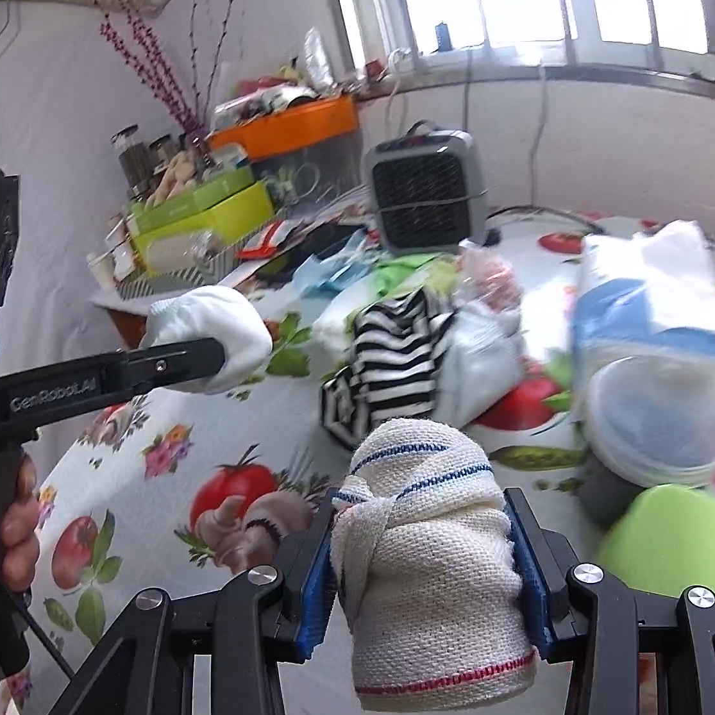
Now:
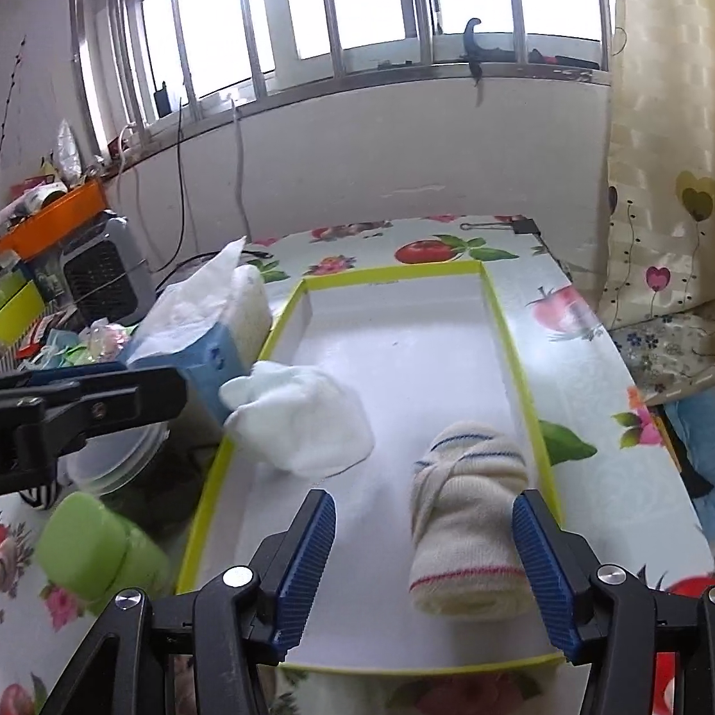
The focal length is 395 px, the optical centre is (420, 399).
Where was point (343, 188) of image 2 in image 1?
[647, 183]
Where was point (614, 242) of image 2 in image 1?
out of view
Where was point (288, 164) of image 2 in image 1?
[595, 141]
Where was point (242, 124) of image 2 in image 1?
[550, 84]
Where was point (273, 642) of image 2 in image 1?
on the gripper
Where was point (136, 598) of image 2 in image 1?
on the gripper
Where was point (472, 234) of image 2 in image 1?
out of view
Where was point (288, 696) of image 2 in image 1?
out of view
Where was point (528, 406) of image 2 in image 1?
out of view
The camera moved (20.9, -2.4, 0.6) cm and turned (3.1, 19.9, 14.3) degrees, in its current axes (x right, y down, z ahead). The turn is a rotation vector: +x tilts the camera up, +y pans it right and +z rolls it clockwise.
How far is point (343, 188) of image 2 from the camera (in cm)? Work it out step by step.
In image 1: (647, 183)
Lens distortion: too large to triangulate
Estimated depth ≈ 57.2 cm
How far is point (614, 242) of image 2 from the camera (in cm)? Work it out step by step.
In image 1: out of view, so can't triangulate
Estimated depth ≈ 49.5 cm
